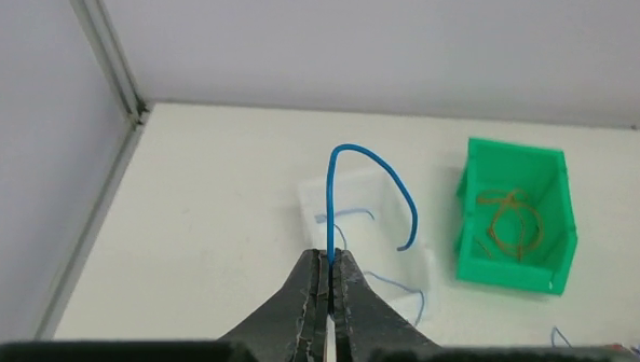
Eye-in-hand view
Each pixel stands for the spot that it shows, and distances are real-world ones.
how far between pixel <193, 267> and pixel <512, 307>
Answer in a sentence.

The vector from pixel <193, 267> to pixel <512, 307> has a length of 37.9cm.

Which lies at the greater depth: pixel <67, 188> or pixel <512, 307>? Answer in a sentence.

Ranking pixel <67, 188> and pixel <512, 307> by depth, the farther comes out as pixel <67, 188>.

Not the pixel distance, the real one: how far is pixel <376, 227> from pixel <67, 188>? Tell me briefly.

As the crow flies, pixel <376, 227> to pixel <67, 188> is 40.6cm.

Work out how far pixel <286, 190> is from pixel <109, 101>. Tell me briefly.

The Euclidean distance from pixel <286, 190> to pixel <109, 101> measures 30.2cm.

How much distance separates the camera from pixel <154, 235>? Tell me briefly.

The camera is separated from pixel <154, 235> by 60.0cm.

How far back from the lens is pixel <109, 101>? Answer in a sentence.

Seen from the camera, pixel <109, 101> lies at a depth of 70.6cm.

